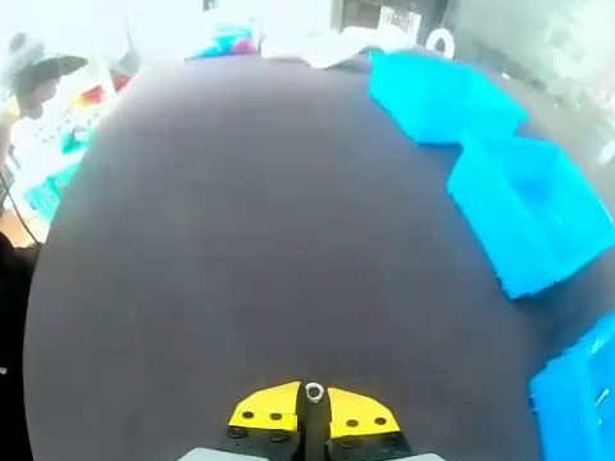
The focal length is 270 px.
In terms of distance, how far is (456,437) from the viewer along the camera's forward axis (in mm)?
97

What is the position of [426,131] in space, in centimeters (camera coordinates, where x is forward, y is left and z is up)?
(22.2, -10.7, 9.4)

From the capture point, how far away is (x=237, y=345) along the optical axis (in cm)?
12.8

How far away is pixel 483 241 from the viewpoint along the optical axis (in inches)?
6.63

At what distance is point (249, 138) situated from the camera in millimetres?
226

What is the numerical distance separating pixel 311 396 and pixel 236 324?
54 mm

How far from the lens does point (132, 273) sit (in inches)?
5.87

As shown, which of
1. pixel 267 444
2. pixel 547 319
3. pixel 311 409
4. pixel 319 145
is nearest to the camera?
pixel 267 444

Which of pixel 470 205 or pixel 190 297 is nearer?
pixel 190 297

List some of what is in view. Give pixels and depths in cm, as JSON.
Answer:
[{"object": "small nut", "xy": [313, 392], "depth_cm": 11.5}, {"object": "dark tabletop", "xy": [218, 238], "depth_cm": 16.6}]

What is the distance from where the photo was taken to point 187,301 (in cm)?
14.1

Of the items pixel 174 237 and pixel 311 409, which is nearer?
pixel 311 409

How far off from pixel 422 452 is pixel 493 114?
0.295 m

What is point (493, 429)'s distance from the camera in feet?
0.314

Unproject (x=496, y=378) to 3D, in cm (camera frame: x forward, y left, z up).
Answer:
(11.5, -11.2, -8.5)

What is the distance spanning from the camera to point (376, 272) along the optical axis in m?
0.155

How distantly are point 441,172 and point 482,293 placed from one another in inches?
4.44

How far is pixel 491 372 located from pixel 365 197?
0.472ft
